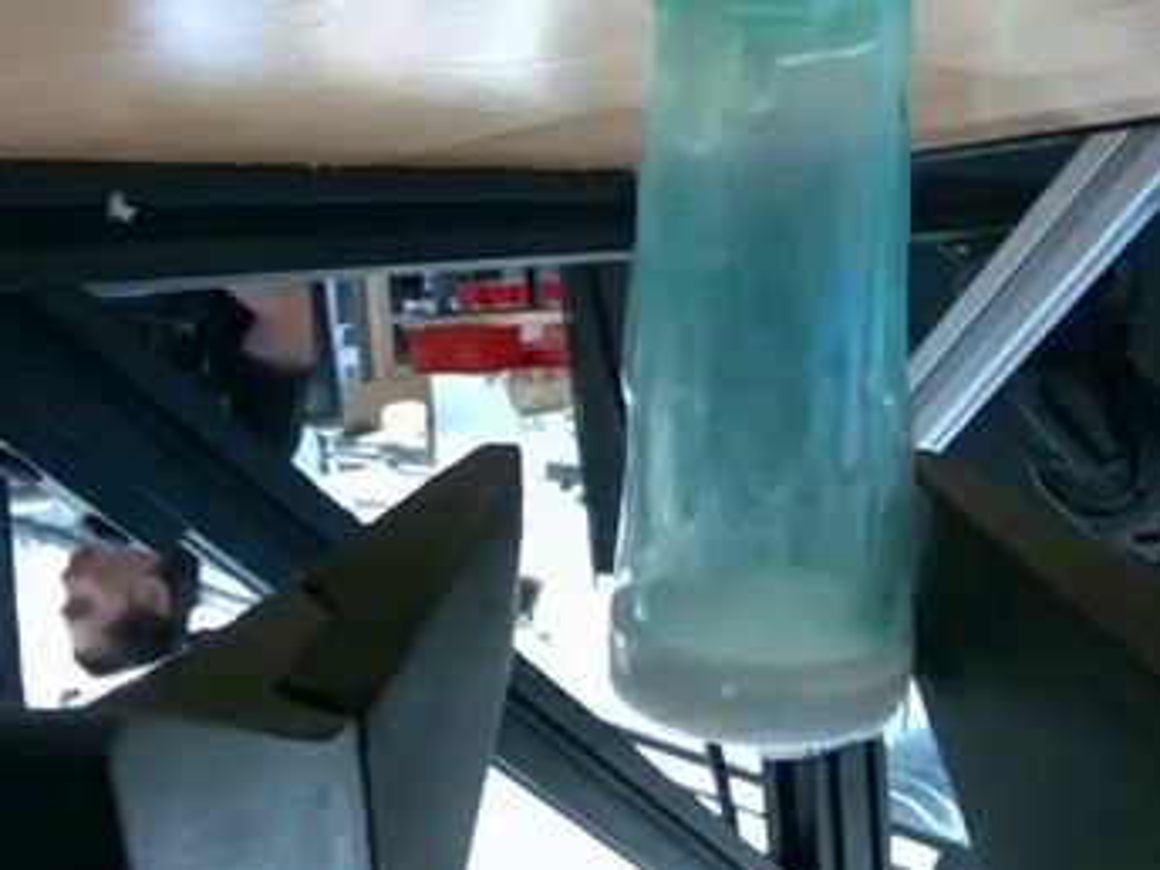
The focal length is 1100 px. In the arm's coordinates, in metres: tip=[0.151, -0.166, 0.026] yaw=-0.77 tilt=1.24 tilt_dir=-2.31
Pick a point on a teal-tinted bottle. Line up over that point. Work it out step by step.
Teal-tinted bottle: at (773, 335)
Going straight down, the gripper lands at: (665, 37)
Offset right in the picture ~ 0.004 m
Offset up in the picture ~ 0.026 m (as if seen from straight overhead; perspective puts the point's pixel below the landing spot)
Picture right, in the arm's axes = (cos(yaw), sin(yaw)) = (cos(-0.77), sin(-0.77)) = (0.718, -0.696)
Picture up, in the arm's axes = (-sin(yaw), cos(yaw)) = (0.696, 0.718)
Move = offset right * picture right + offset up * picture up = 0.004 * (0.718, -0.696) + 0.026 * (0.696, 0.718) = (0.021, 0.016) m
New position = tip + move = (0.151, -0.166) + (0.021, 0.016) = (0.172, -0.150) m
Distance to move = sqrt(0.021**2 + 0.016**2) = 0.026 m
Lined up before the move (within 0.02 m)? 0.026 >= 0.02, so no
